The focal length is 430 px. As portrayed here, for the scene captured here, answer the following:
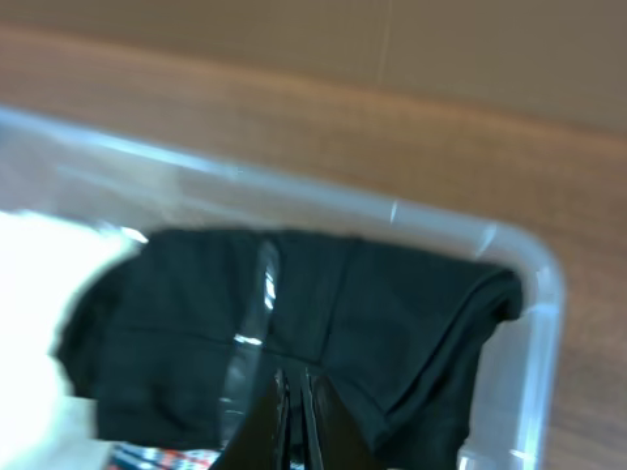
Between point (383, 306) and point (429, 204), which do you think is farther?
point (429, 204)

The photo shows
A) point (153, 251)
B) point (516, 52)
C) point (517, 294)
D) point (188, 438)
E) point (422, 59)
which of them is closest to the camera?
point (517, 294)

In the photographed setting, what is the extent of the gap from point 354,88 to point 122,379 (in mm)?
300

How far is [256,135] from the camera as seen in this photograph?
0.37 metres

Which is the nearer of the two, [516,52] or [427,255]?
[427,255]

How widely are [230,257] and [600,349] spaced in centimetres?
25.7

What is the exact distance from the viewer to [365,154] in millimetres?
357

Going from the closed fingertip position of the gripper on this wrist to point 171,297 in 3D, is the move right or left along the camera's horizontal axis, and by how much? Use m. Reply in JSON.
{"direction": "left", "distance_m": 0.068}

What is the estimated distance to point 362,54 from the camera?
1.134 ft

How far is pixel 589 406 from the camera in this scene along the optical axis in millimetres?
277

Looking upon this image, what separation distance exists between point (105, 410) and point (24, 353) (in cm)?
7.9

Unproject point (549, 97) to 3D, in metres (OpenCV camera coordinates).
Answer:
(0.184, -0.108, 0.332)

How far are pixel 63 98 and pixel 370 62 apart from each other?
295 millimetres

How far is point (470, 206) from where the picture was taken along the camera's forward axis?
1.091 feet

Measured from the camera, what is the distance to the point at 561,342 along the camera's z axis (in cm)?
29.2

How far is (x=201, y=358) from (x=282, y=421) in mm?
142

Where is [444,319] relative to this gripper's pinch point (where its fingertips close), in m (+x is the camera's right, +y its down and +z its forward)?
(0.052, -0.002, 0.068)

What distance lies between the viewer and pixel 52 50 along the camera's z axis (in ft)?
1.41

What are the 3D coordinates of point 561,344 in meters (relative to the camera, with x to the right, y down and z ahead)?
(0.170, 0.075, 0.292)

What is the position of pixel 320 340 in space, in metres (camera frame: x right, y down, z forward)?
(0.003, 0.044, 0.179)

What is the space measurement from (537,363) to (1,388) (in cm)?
27.1

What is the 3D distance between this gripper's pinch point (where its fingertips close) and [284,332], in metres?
0.09

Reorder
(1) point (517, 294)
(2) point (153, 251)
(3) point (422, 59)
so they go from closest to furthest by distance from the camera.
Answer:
(1) point (517, 294), (2) point (153, 251), (3) point (422, 59)

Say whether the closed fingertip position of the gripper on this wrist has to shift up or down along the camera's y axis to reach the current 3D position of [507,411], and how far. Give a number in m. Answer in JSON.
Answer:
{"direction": "down", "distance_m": 0.033}

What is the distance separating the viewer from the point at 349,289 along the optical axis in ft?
0.61

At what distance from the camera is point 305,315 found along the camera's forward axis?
7.38 inches

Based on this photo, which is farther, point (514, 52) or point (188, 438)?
point (514, 52)
